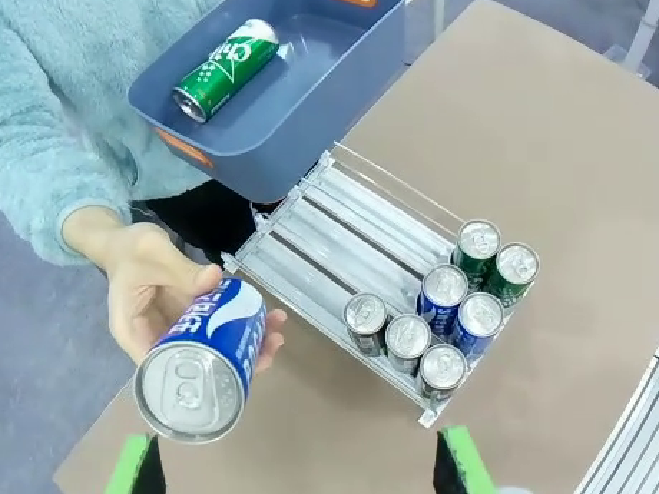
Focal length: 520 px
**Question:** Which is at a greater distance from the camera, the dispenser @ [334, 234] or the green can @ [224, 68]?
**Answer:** The dispenser is further away.

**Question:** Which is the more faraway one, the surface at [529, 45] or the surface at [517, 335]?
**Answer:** That's the surface at [529, 45].

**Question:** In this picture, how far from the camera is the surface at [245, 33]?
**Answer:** Close to 555 millimetres.

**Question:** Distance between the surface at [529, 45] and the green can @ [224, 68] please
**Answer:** Around 635 millimetres, point to point.

